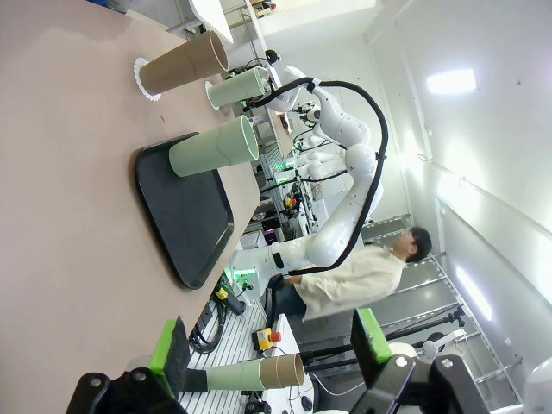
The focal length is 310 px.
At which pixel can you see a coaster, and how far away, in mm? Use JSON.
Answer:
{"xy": [150, 96], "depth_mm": 550}

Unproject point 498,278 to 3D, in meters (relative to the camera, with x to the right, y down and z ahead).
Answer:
(2.499, 0.762, 2.792)

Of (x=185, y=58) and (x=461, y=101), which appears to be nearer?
(x=185, y=58)

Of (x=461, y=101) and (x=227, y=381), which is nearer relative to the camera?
(x=227, y=381)

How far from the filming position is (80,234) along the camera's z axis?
12.57 inches

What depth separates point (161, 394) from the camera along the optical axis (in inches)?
3.42

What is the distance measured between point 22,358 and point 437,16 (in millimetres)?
3722

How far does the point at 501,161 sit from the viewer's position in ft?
7.778

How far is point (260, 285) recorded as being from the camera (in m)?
1.108

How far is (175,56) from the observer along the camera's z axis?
49.7 centimetres

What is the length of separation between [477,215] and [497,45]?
1913 mm

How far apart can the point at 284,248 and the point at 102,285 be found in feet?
2.560

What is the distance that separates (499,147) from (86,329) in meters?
3.170

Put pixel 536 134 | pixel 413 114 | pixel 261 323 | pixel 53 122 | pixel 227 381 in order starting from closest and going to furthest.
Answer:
pixel 53 122 < pixel 227 381 < pixel 261 323 < pixel 536 134 < pixel 413 114

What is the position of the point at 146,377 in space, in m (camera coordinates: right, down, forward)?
(-0.045, 0.059, 0.093)

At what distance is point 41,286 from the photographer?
0.245 metres

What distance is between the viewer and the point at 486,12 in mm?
1768

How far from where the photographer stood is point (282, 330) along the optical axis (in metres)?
1.292
